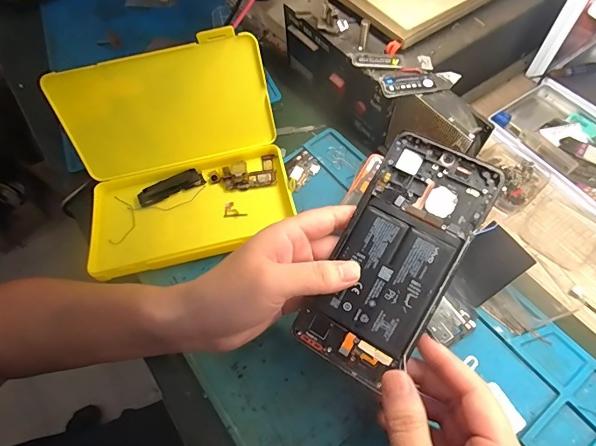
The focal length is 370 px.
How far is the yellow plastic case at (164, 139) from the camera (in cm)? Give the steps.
Edge pixels: (46, 99), (259, 46)
Actual span across the line of sight ≈ 19.8 cm
Apparent span = √((259 − 46)² + (99 − 46)²) = 219 px
Depth = focal length × actual span ÷ apparent span = 370 × 19.8 ÷ 219 = 33.5 cm
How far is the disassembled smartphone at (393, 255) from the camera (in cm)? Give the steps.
Edge pixels: (455, 151), (336, 367)
Actual span across the line of sight ≈ 16.7 cm
Apparent span = √((455 − 336)² + (367 − 151)²) = 247 px
Depth = focal length × actual span ÷ apparent span = 370 × 16.7 ÷ 247 = 25.0 cm
